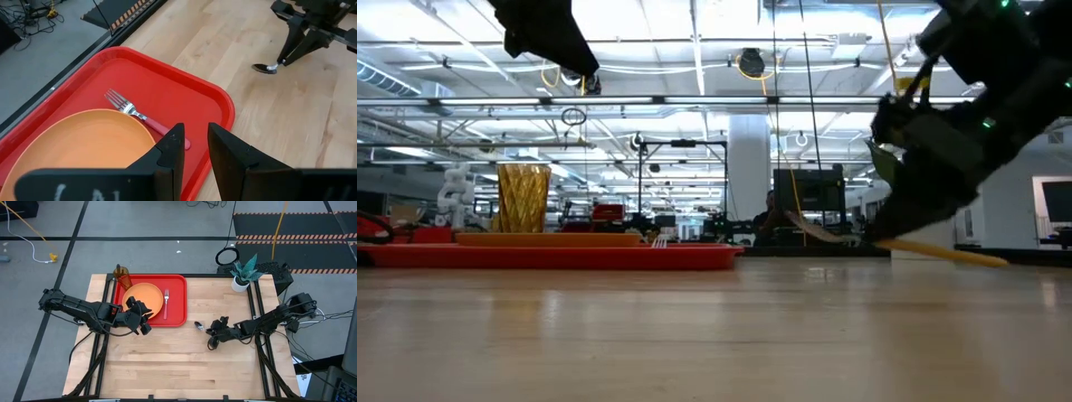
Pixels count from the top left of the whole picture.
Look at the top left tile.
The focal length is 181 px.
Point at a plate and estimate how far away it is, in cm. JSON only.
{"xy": [78, 139], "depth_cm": 33.5}
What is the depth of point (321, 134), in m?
0.322
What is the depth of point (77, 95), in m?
0.409
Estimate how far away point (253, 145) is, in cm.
32.4
